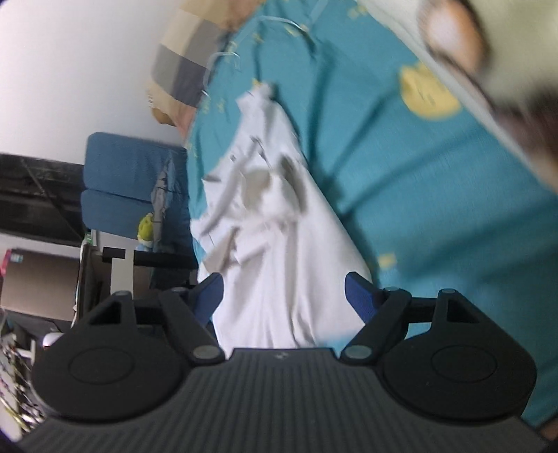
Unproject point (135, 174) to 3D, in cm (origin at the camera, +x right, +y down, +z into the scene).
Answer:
(-85.6, -23.8, 131.3)

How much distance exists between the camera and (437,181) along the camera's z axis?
178 millimetres

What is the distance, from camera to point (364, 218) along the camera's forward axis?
23.1 centimetres

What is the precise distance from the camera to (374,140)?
238 millimetres

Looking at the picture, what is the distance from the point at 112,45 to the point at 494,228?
143.0 centimetres

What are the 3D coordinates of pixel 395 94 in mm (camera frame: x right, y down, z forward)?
(114, -124, 227)

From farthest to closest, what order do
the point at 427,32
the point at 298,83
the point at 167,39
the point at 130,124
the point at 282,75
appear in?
the point at 130,124 > the point at 167,39 > the point at 282,75 > the point at 298,83 > the point at 427,32

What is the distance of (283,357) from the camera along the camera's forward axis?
0.052 m

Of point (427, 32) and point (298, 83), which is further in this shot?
point (298, 83)

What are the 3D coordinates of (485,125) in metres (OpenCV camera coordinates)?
(0.137, -0.061, 0.128)

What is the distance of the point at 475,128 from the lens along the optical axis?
151 mm

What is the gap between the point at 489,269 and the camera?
5.11 inches

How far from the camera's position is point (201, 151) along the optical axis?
73.9cm

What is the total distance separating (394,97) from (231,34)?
29.79 inches

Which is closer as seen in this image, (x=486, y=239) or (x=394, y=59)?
(x=486, y=239)

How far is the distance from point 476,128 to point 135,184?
1571 millimetres

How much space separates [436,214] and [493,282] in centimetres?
7.0

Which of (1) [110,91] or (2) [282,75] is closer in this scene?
(2) [282,75]

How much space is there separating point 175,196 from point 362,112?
1.019m

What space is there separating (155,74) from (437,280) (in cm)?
119.5

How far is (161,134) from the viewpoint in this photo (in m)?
1.285

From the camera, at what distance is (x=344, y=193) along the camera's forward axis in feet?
0.834

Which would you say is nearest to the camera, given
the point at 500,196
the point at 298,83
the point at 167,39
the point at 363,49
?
the point at 500,196
